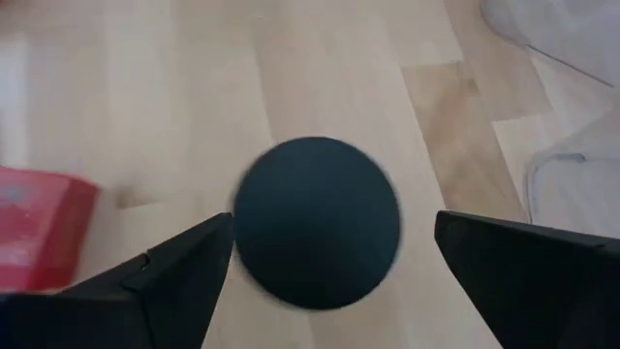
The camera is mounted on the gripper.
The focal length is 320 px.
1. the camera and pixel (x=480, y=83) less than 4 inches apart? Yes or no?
No
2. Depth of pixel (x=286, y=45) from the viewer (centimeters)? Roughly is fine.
Depth: 21 centimeters.
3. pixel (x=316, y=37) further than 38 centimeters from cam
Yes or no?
No
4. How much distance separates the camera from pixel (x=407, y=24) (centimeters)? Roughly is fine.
Around 22 centimeters.
